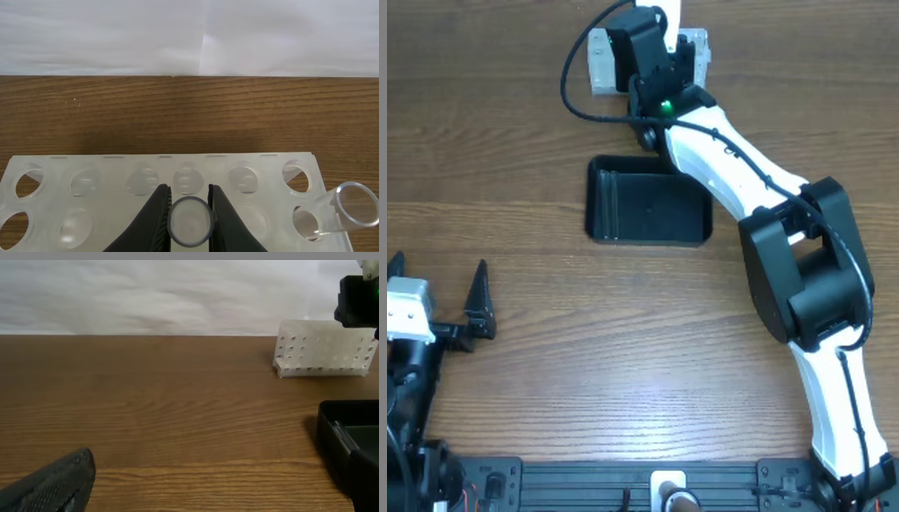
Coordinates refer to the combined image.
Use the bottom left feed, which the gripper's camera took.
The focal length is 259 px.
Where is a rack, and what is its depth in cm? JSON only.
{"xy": [324, 349], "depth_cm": 46.8}
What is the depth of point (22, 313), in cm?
56.8
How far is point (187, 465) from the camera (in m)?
0.300
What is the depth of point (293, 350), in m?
0.463
